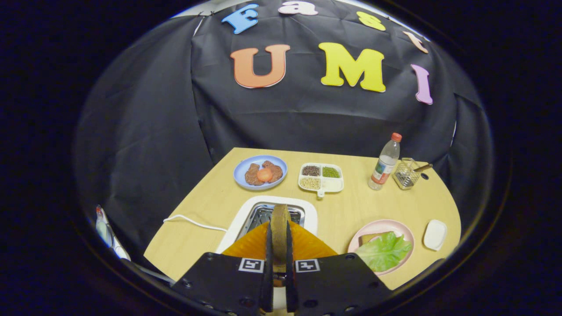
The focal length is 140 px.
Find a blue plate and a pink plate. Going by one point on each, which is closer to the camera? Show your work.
Blue plate: at (258, 159), depth: about 57.2 cm
Pink plate: at (385, 225), depth: about 26.9 cm
Comparison: 26.9 < 57.2
Closer to the camera: pink plate
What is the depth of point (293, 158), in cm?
63.7
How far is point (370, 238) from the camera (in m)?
0.248
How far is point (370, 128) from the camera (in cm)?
66.7
